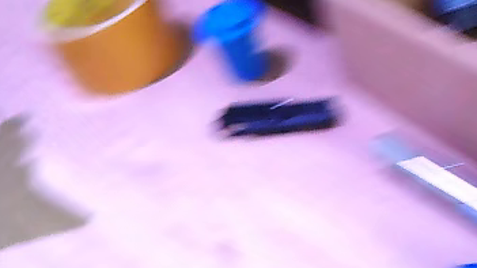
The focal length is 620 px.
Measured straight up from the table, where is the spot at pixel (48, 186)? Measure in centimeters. 0.0cm
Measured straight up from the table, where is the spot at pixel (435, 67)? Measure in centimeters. 5.3cm
